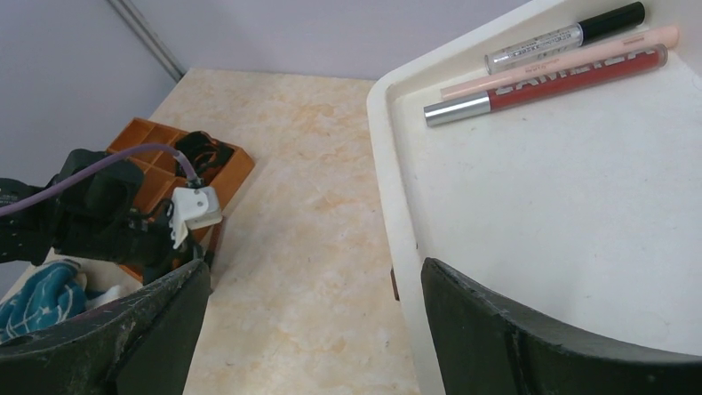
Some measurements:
Check: the black cap lies to the left of the end effector? (Y/N)
Answer: N
Based on this wrist cam shot, is the long pale-pink pencil left of where the TCP is now? (Y/N)
Answer: N
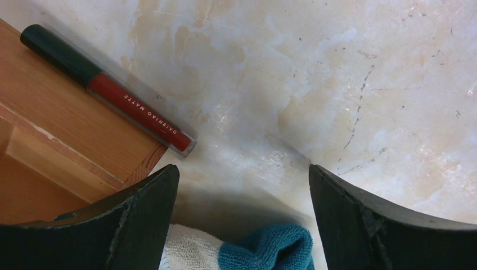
Check: the wooden organizer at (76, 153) lies to the left of the end effector? (Y/N)
Answer: Y
Based on this wrist cam shot, is the dark red lip gloss tube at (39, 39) left of where the TCP is now? (Y/N)
Answer: Y
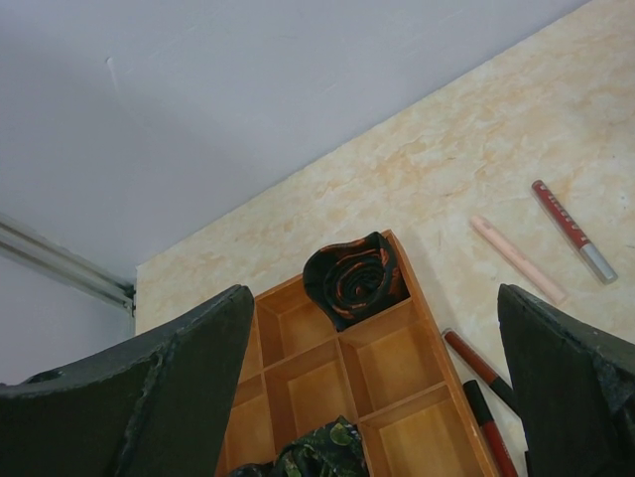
Check: the slim red-and-silver makeup tube lies to the left of the end effector? (Y/N)
Answer: N
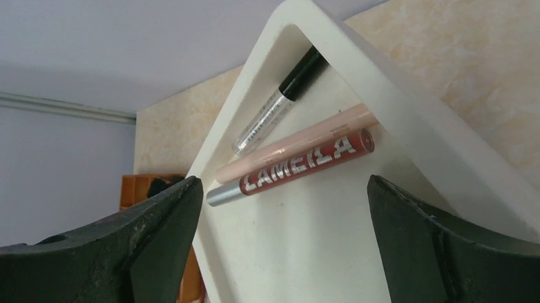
Check: the long pale-pink pencil lies to the left of the end effector? (Y/N)
Answer: N
